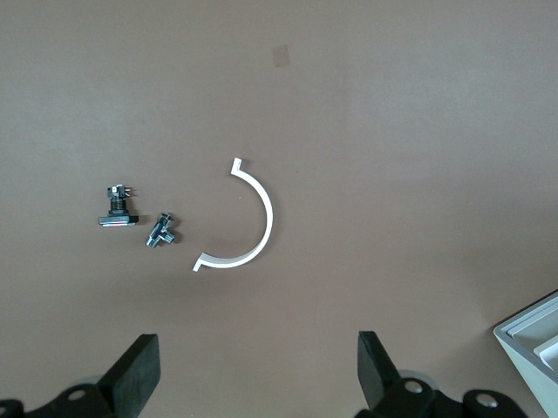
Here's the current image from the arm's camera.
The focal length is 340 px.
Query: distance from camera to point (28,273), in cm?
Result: 58
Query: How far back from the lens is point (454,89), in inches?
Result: 20
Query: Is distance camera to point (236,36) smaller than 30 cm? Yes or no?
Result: No.
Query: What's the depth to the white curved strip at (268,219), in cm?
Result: 54
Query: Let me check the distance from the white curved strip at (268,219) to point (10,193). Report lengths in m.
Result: 0.43
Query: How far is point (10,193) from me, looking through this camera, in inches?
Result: 22
